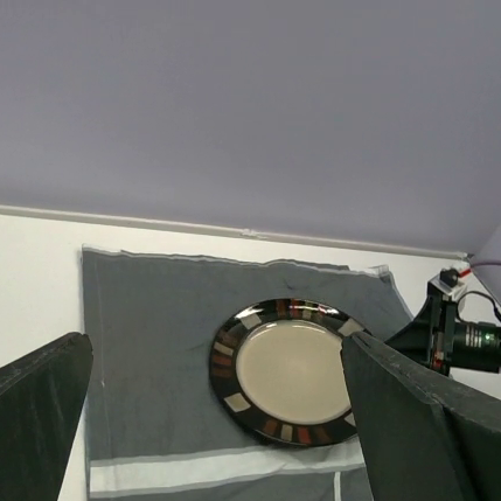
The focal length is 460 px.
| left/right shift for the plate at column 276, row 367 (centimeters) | 6.0 to the right |
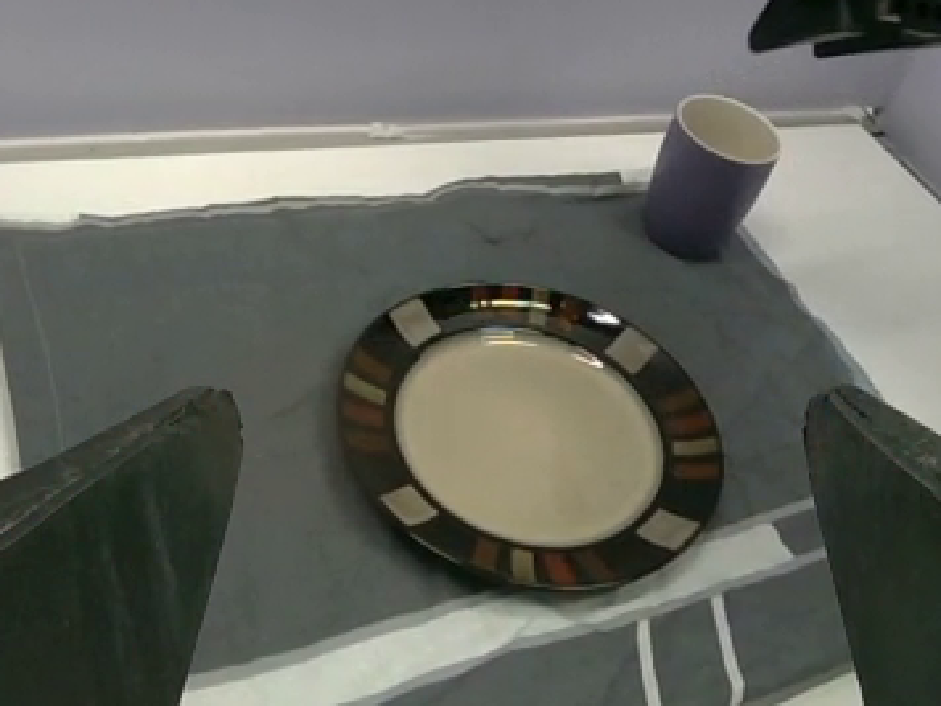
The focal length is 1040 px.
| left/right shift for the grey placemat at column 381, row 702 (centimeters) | 7.4 to the left |
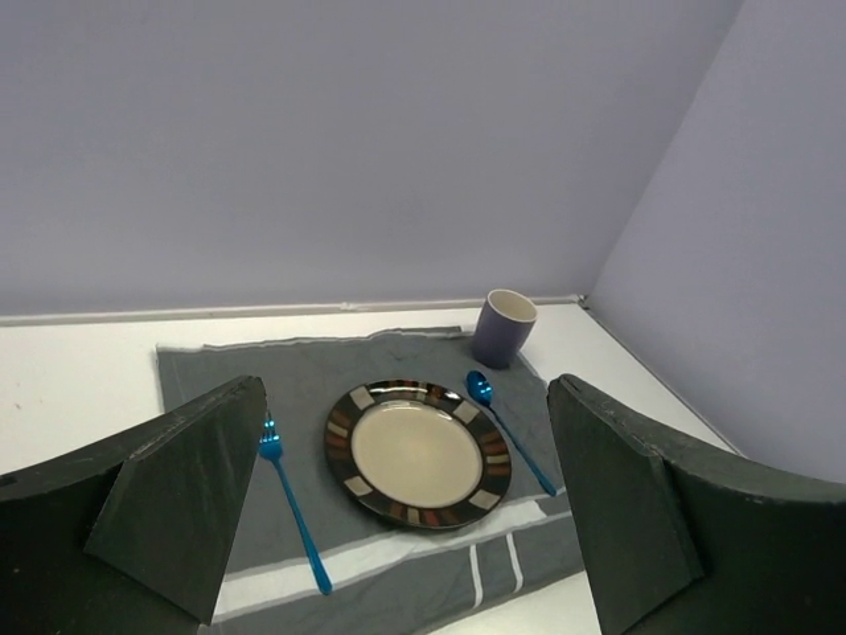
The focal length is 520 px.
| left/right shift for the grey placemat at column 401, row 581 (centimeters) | 1.8 to the left |
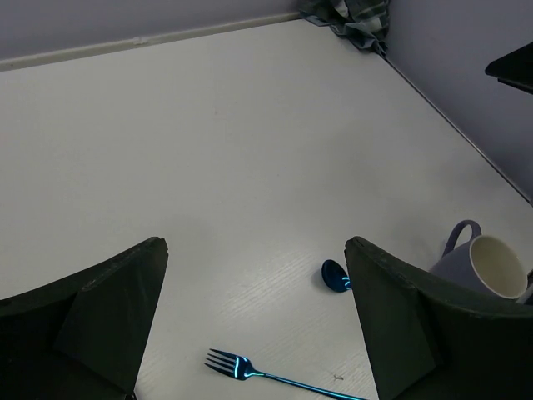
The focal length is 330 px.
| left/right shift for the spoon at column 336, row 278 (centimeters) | 9.6 to the right |
